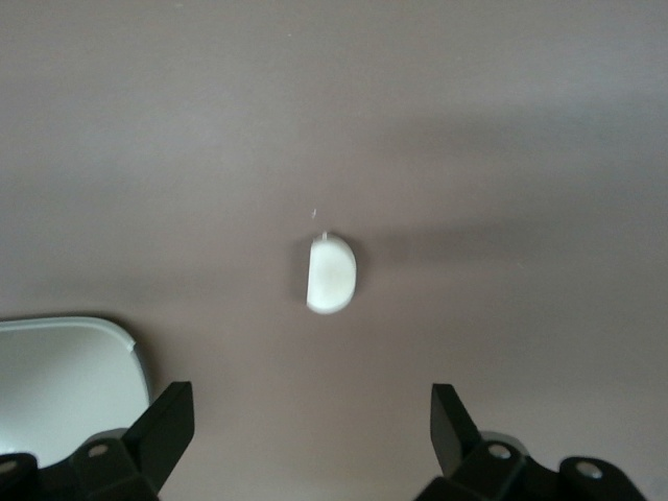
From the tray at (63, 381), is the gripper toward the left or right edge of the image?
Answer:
right
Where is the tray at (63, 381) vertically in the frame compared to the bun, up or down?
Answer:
down
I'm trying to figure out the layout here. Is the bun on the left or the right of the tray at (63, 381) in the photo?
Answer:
right
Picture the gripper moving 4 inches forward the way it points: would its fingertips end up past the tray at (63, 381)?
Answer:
no
